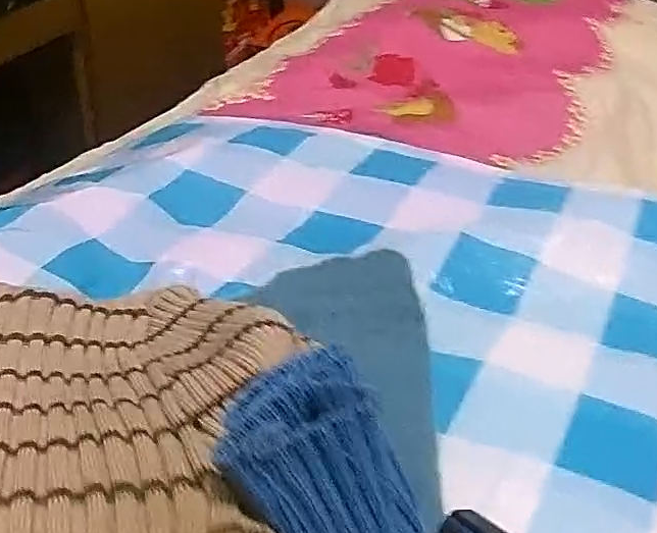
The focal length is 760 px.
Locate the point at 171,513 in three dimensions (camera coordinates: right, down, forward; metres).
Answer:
(-0.043, 0.069, 0.200)

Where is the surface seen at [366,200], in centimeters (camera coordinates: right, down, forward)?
(2.8, -4.8, 55.3)

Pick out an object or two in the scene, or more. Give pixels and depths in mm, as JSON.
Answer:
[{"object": "beige striped knit", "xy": [44, 447], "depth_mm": 235}, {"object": "teal garment", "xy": [351, 295], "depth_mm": 398}]

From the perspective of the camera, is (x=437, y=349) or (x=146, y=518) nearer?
(x=146, y=518)

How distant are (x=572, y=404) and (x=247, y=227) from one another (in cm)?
25.4

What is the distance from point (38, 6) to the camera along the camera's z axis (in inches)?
40.60

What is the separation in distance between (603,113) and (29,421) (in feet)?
2.082

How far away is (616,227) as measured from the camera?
50.8cm

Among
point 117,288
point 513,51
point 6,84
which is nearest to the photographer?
point 117,288

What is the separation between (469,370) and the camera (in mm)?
399

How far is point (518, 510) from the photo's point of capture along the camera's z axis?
1.055ft

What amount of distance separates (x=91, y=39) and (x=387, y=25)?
54.0 cm

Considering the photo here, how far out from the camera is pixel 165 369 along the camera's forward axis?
277 mm

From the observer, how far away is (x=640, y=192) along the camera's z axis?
1.801 feet

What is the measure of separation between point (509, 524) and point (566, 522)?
0.087ft

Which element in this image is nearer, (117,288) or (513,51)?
(117,288)

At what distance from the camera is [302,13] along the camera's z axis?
7.323ft

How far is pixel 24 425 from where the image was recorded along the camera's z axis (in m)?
0.245
